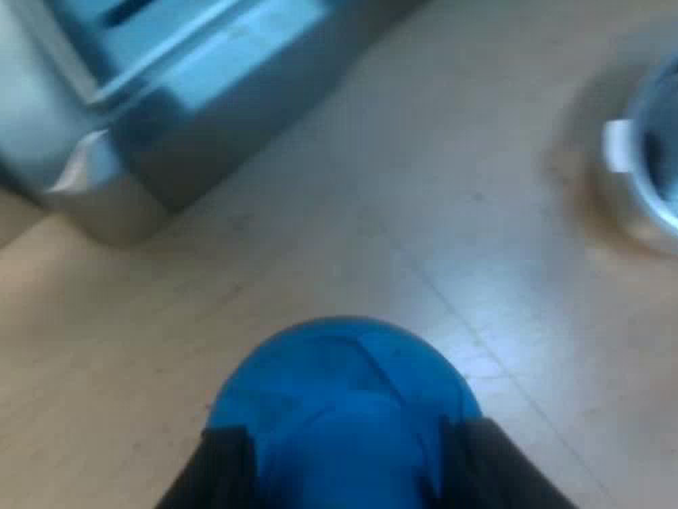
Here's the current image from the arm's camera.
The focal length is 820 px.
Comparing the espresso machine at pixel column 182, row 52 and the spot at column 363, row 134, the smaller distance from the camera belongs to the espresso machine at pixel column 182, row 52.
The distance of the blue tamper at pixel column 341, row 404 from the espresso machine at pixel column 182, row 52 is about 4 inches.
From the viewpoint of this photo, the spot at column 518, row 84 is 10 inches away.
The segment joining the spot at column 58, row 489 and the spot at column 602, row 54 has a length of 8 inches.
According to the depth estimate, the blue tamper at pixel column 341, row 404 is 5 inches from the camera.
